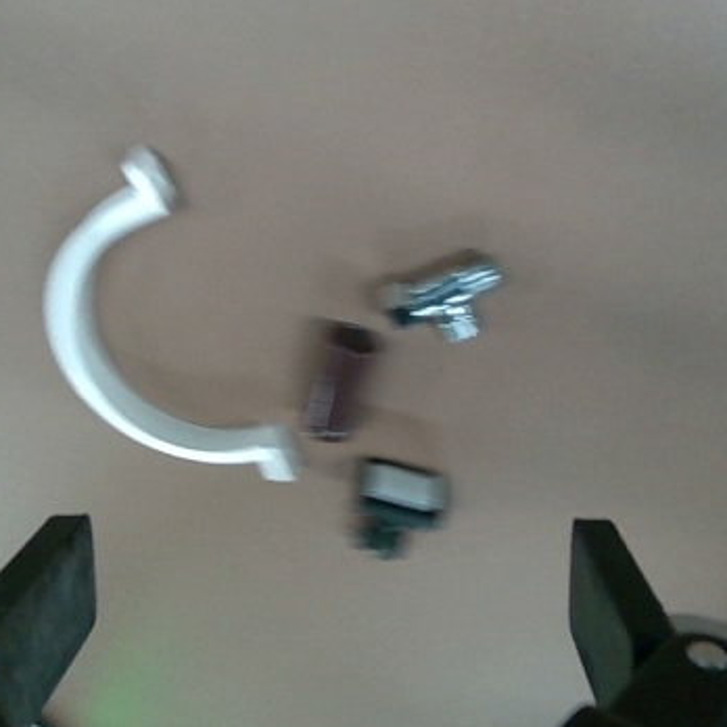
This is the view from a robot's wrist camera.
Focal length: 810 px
Prompt: Does nudging the silver fitting on its left side, as the camera sees it, move it farther or closer, relative to the white curved clamp? Format: JSON
Response: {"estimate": "farther"}

Prompt: In a horizontally flipped copy of this photo, is the silver fitting to the left or right of the white curved clamp? Format: JSON
Response: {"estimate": "left"}

